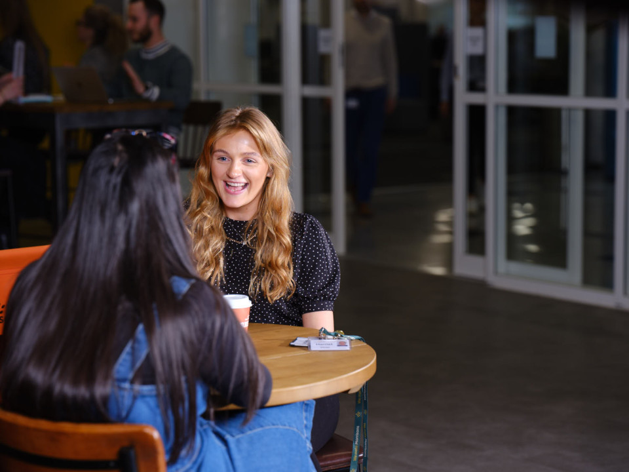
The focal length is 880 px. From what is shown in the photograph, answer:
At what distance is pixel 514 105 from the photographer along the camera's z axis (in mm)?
5148

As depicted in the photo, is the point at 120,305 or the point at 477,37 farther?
the point at 477,37

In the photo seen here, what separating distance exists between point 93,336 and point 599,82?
4.03m

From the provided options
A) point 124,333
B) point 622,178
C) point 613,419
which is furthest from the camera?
point 622,178

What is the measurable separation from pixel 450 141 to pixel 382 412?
35.0ft

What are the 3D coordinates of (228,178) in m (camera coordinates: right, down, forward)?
(-0.22, -0.15, 2.27)

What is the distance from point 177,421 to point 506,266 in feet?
13.8

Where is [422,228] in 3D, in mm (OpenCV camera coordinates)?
(887, -62, 7176)

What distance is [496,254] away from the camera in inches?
210

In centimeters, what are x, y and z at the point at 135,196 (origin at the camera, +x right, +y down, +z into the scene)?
(-28, -6, 139)

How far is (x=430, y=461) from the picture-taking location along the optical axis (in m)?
2.87

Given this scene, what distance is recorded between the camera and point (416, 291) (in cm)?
519

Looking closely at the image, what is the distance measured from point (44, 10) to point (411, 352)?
17.9 ft

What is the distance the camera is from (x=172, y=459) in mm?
1418

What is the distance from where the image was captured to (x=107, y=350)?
132 cm

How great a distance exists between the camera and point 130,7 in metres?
5.82

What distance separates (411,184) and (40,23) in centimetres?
418

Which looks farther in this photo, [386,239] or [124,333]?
[386,239]

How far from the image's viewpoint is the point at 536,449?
2949mm

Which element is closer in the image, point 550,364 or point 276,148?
point 276,148

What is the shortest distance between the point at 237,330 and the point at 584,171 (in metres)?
3.86

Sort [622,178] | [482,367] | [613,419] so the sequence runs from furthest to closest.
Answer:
1. [622,178]
2. [482,367]
3. [613,419]

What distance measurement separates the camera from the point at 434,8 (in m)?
21.1
